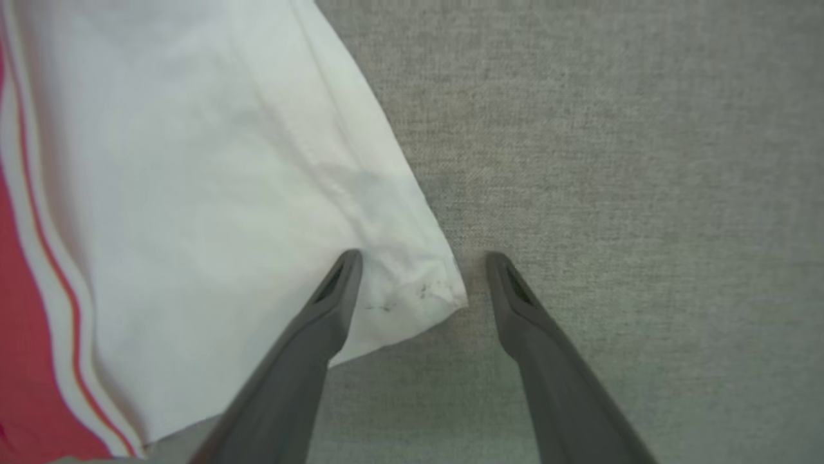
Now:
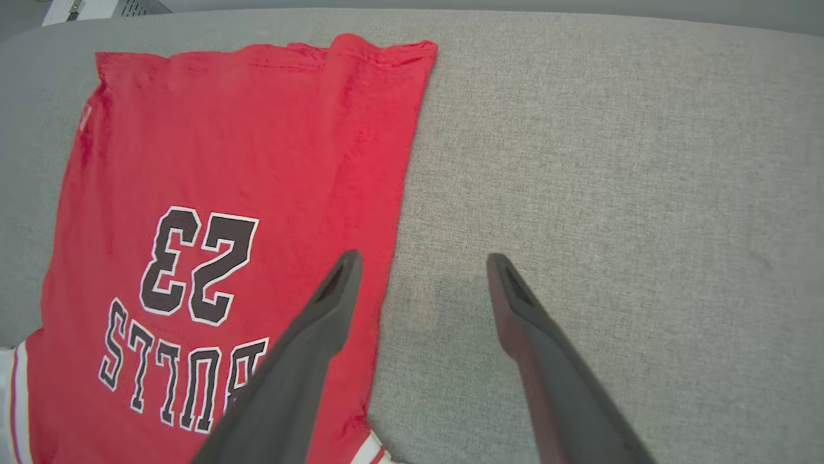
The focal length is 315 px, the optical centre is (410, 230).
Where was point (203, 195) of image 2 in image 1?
out of view
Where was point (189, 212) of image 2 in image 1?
out of view
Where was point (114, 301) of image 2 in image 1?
out of view
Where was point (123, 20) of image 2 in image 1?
out of view
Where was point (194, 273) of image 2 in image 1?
out of view
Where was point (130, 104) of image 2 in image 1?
out of view
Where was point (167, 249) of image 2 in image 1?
out of view
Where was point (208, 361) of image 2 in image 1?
out of view
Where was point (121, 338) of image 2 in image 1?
out of view
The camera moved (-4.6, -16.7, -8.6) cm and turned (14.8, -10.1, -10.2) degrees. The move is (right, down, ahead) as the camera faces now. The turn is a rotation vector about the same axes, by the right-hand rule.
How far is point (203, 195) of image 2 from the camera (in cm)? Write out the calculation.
Same point in image 1: out of view, so can't triangulate
Depth ≈ 24.1 cm
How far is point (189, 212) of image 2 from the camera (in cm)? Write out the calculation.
Same point in image 1: out of view, so can't triangulate
Depth ≈ 24.1 cm
